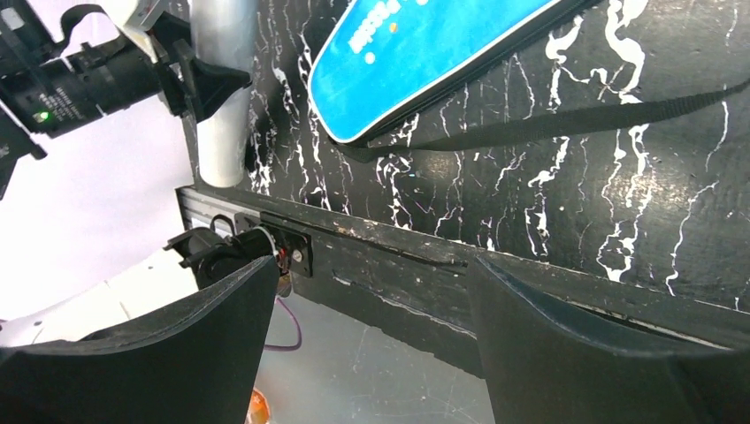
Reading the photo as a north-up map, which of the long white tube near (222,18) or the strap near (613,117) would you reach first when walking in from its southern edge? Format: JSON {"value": "the strap"}
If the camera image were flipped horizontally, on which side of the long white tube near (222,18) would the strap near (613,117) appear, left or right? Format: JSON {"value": "left"}
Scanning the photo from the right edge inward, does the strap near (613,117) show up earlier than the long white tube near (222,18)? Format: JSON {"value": "yes"}
